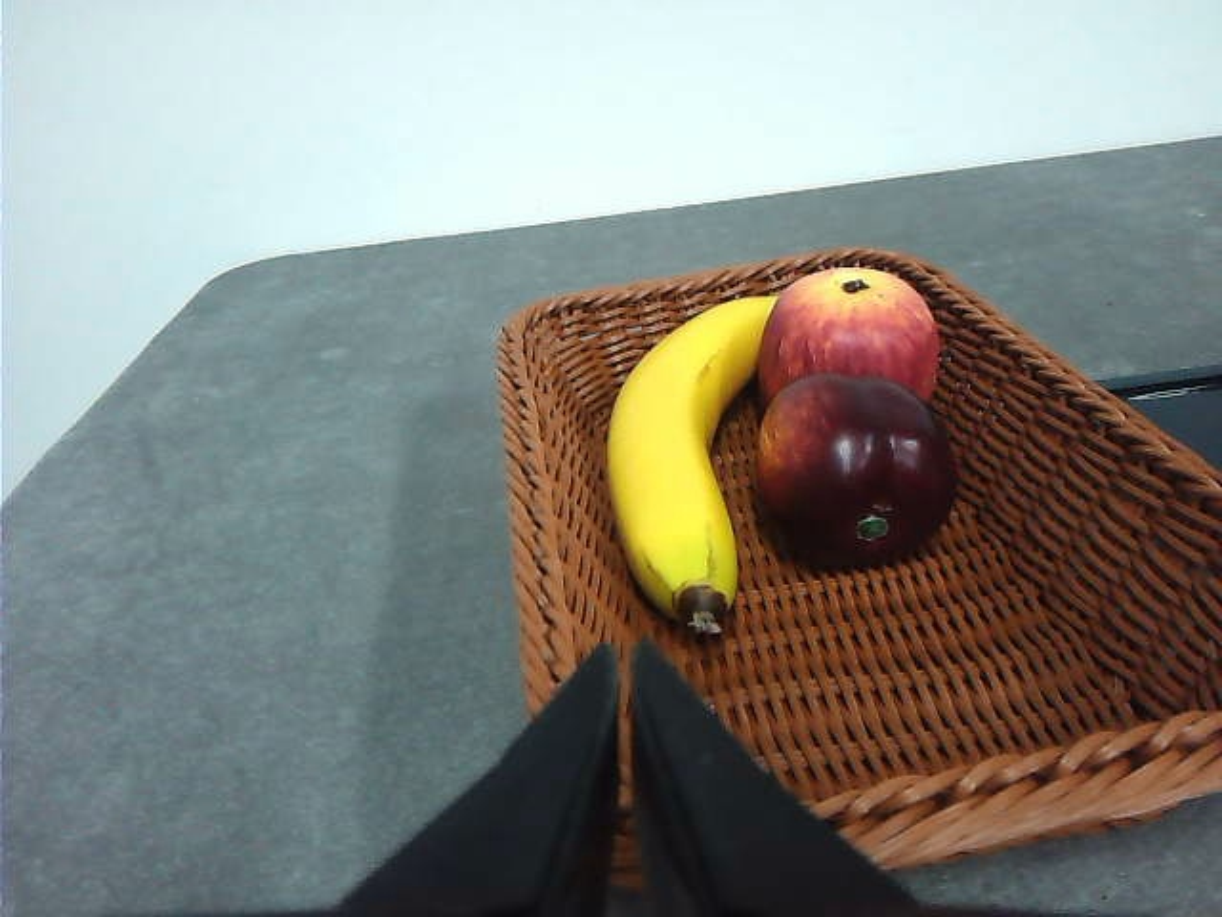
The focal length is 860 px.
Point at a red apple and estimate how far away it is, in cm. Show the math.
Position in the image: (842, 319)
Opposite edges: (763, 337), (937, 332)
Size in the image = sqrt((937 - 763)**2 + (337 - 332)**2) = 174 px
Real size ~ 6.4 cm
Depth = focal length * real size / size in the image = 860 * 6.4 / 174 = 31.6 cm
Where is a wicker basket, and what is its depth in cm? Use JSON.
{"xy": [1012, 686], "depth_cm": 25.3}
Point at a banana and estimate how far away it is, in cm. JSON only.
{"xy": [673, 516], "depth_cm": 26.8}
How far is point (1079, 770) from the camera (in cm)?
17.1
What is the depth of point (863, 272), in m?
0.343
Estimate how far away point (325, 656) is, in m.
0.299
